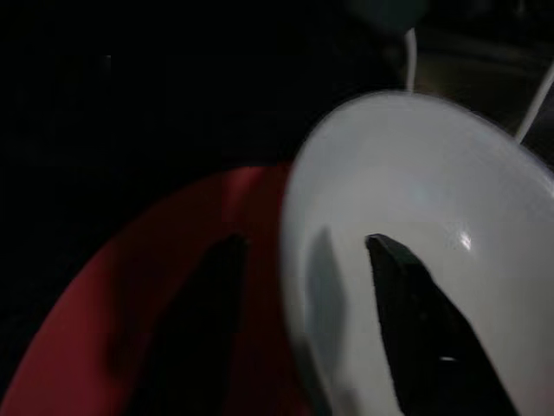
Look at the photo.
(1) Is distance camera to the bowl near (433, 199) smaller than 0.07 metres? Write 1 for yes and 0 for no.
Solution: 0
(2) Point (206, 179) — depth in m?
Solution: 0.150
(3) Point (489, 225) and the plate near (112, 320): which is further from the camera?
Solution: point (489, 225)
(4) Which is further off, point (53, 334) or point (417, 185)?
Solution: point (417, 185)
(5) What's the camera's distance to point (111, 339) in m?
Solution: 0.107
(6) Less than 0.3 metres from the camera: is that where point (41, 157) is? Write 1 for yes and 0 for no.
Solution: 1
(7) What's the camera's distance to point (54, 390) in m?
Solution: 0.096
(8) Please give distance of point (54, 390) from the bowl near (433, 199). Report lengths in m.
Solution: 0.166
